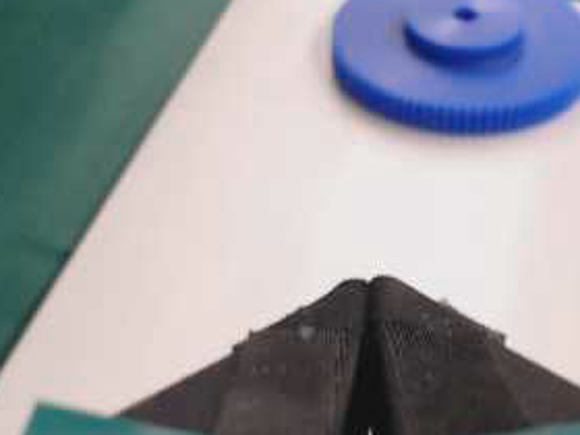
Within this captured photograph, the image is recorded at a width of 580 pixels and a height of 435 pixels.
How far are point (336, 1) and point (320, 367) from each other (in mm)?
565

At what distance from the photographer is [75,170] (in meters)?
0.566

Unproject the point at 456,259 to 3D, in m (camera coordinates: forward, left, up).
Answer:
(0.522, -0.066, -0.017)

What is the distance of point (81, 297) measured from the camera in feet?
1.664

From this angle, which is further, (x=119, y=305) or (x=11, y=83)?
(x=11, y=83)

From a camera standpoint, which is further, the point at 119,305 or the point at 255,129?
the point at 255,129

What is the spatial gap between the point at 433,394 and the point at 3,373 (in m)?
0.390

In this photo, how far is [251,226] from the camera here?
21.16 inches

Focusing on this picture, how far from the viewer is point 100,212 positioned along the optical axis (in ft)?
1.791

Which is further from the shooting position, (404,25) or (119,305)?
(404,25)

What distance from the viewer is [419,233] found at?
1.754 ft

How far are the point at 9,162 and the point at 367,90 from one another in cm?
16.0

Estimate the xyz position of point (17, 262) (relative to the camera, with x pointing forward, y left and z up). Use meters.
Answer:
(0.523, 0.107, -0.018)

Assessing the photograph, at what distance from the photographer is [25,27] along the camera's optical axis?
64.9 centimetres

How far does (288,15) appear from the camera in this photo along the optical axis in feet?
2.158

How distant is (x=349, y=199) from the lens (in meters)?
0.550

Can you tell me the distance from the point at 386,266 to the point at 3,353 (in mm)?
150

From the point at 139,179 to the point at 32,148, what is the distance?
0.053m

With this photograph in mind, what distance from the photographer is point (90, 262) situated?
1.711 feet

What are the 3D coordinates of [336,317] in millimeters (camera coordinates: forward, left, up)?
(133, -5, -10)

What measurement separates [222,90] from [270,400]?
20.01 inches
